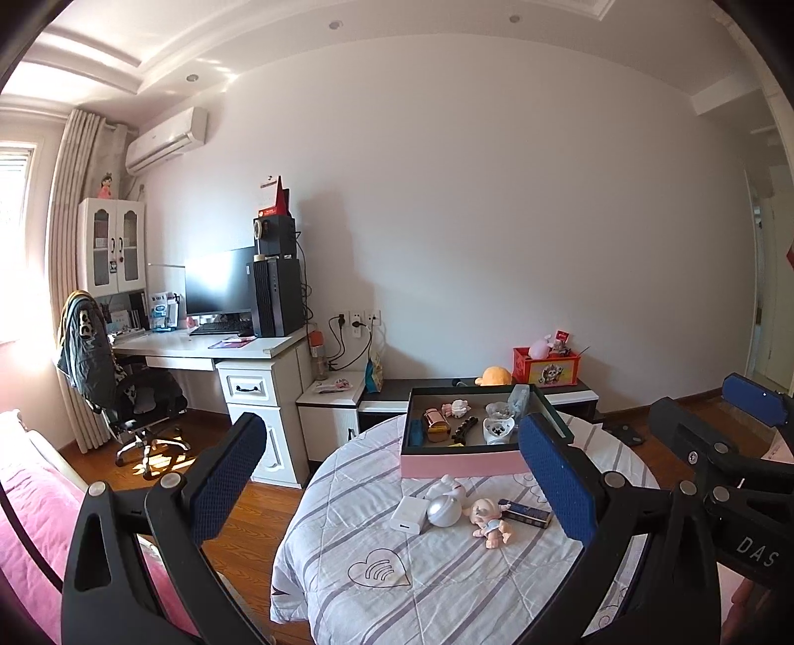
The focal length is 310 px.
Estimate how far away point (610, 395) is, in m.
1.575
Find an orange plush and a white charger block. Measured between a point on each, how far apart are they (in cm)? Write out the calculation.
Orange plush: pixel (493, 376), depth ≈ 135.1 cm
White charger block: pixel (409, 515), depth ≈ 33.2 cm
Gap across the image ≈ 45.6 cm
Depth gap = 135.1 − 33.2 = 101.9 cm
Total distance = √(gap across the image² + depth gap²) = √(45.6² + 101.9²) = 111.6 cm
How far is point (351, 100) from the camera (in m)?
1.437
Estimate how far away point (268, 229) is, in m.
1.329
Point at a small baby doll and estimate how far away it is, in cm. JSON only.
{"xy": [489, 520], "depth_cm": 30.7}
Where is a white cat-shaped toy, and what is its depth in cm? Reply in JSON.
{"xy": [443, 503], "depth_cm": 32.5}
